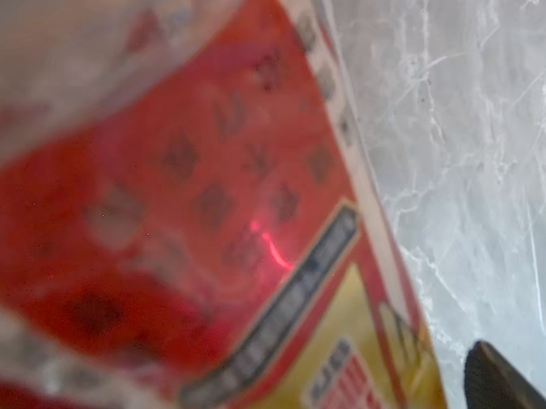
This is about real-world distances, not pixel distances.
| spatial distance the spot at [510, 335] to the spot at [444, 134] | 3.9in. |
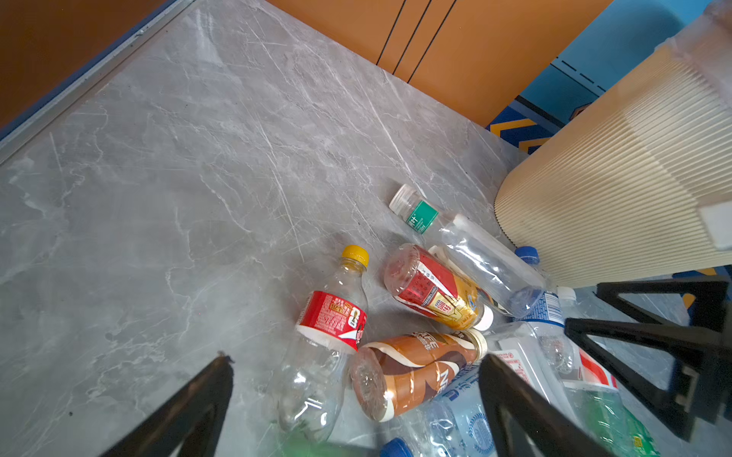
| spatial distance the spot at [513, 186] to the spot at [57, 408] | 22.8in. |
